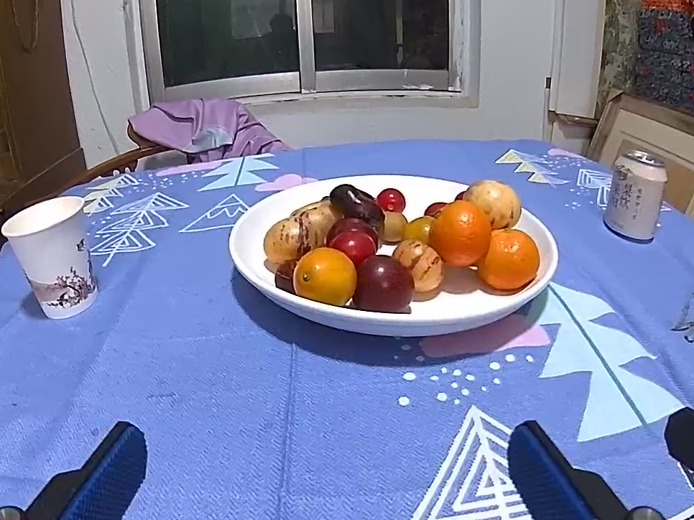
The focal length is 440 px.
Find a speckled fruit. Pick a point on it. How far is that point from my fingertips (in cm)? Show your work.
Where the fingertips would meet: at (325, 419), depth ≈ 13.1 cm
Speckled fruit: at (419, 266), depth ≈ 28.3 cm
Ahead = object depth - fingertip depth = 28.3 - 13.1 = 15.2 cm
Right of the fingertips ≈ 6.1 cm
Down from the fingertips ≈ -6.0 cm
Distance = √(ahead² + right² + down²) = √(15.2² + 6.1² + (-6.0)²) = 17.4 cm
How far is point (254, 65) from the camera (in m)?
1.384
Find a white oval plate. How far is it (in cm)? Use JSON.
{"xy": [477, 319], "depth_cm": 24.2}
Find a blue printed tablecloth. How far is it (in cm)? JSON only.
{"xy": [204, 377], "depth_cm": 25.7}
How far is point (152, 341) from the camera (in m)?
0.288
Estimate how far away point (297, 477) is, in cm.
19.8
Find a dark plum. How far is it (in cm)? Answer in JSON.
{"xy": [381, 284], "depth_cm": 26.5}
